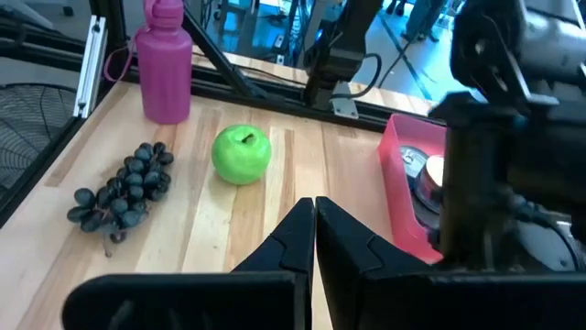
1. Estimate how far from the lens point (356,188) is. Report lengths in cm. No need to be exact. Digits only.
48
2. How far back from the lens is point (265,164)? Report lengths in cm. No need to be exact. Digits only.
41
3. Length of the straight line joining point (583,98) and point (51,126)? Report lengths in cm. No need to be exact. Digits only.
109
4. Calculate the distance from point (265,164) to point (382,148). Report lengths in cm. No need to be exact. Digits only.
25
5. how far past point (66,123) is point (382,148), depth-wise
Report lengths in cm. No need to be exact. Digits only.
13
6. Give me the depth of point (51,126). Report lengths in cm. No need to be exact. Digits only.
84
